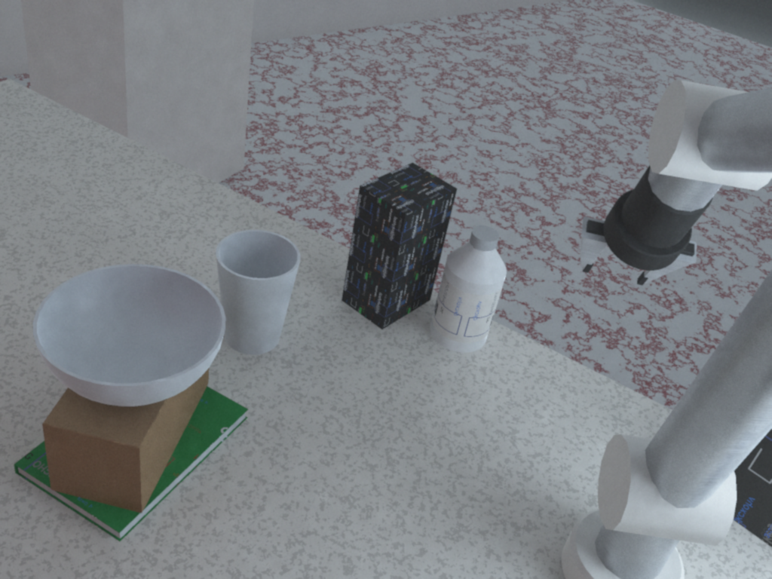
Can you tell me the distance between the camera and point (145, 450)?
0.702m

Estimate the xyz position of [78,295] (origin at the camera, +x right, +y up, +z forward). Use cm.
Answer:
(-27.1, -0.5, 75.1)

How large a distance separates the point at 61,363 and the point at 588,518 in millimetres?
485

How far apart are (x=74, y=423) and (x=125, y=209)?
47.0cm

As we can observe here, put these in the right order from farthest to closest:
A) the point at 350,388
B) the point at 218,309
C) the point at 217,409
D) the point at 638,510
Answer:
the point at 350,388 > the point at 217,409 > the point at 218,309 > the point at 638,510

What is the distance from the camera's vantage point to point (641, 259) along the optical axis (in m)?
0.825

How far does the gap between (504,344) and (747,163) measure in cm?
44.2

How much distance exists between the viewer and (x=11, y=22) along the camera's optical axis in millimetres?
2988

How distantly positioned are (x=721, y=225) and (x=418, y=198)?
2422mm

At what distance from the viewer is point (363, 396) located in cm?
90.7

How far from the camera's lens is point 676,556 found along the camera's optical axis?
2.505 ft

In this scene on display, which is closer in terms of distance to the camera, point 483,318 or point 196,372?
point 196,372

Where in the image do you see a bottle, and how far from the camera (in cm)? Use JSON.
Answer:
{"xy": [469, 292], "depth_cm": 93.4}

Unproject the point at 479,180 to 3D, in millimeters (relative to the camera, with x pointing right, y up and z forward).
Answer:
(330, 386, 3024)

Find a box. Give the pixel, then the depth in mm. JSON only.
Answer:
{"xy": [396, 243], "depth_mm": 922}

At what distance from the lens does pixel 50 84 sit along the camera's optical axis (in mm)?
2347

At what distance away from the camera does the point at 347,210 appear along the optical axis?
2741 mm

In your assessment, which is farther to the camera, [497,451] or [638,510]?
[497,451]

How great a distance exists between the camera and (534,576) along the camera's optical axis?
0.765 m
